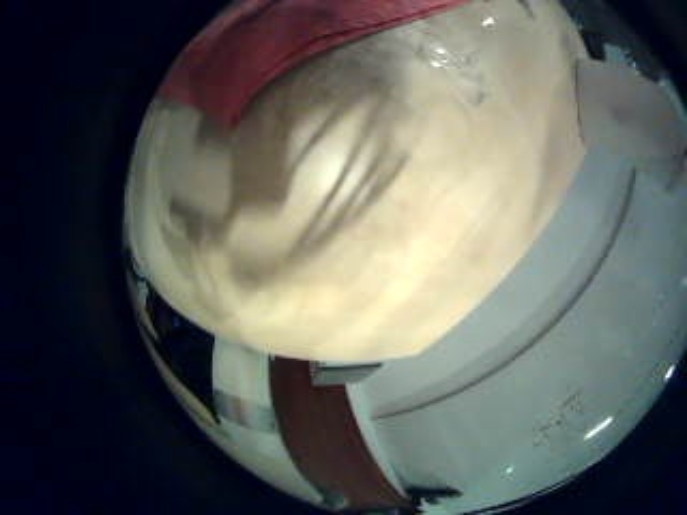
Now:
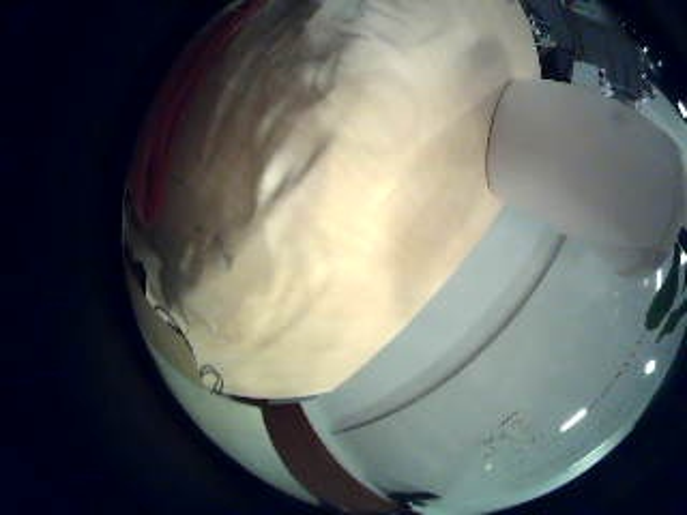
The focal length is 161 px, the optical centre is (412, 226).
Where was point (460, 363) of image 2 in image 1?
[524, 345]
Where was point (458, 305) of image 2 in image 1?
[527, 284]
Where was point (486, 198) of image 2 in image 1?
[578, 145]
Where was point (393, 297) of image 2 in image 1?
[528, 211]
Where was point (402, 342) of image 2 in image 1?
[465, 322]
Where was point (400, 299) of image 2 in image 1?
[529, 218]
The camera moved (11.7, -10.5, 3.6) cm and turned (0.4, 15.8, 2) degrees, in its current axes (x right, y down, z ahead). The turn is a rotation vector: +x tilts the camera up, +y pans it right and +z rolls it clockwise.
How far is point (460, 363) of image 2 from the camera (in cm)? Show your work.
In image 1: (524, 345)
Lens distortion: too large to triangulate
Estimated depth ≈ 51.3 cm
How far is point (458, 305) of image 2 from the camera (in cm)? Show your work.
In image 1: (527, 284)
Lens distortion: too large to triangulate
Estimated depth ≈ 61.0 cm
